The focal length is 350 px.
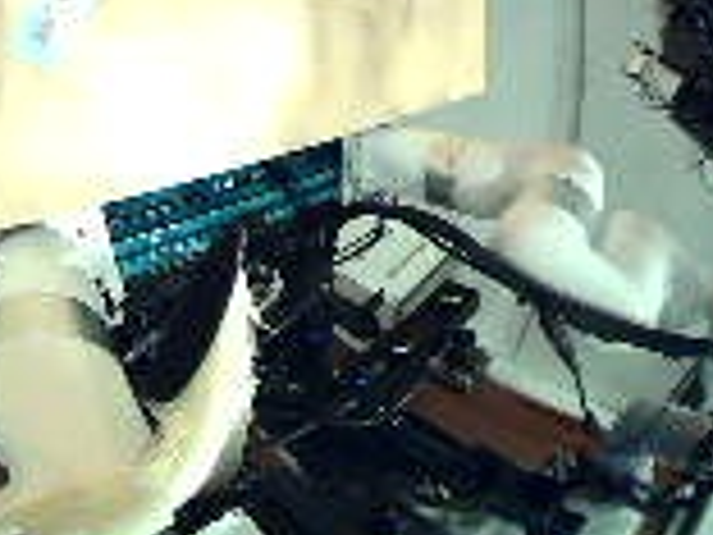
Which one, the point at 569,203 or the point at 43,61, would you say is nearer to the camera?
the point at 43,61

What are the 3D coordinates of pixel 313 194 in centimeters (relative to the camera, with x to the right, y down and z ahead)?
(-5.8, -9.8, 47.4)

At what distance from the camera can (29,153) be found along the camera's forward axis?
0.553ft

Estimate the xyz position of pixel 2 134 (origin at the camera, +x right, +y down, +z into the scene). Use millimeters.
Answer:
(-240, -63, 147)

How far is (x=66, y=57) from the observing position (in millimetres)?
152

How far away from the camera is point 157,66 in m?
0.205

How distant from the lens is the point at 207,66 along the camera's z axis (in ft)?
0.775

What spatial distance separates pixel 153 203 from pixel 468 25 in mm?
615

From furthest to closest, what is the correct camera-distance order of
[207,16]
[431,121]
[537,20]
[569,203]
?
[431,121] > [537,20] > [569,203] > [207,16]

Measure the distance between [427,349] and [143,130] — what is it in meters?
0.268

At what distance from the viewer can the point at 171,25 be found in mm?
194

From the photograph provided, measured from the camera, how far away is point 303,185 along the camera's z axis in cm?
45.5

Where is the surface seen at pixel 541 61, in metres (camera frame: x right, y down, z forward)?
(0.621, -0.561, 0.922)

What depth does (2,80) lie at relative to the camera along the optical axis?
0.419 ft

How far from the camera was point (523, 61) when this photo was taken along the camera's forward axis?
953mm

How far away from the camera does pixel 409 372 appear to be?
25.0 cm

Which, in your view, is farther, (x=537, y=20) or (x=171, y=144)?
(x=537, y=20)

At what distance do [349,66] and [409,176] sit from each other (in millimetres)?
158

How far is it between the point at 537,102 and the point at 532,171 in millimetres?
865

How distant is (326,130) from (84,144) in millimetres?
259

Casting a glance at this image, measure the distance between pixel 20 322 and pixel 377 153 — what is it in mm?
430

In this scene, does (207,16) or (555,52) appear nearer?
(207,16)

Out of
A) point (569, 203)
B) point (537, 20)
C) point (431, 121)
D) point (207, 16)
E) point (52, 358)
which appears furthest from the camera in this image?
point (431, 121)
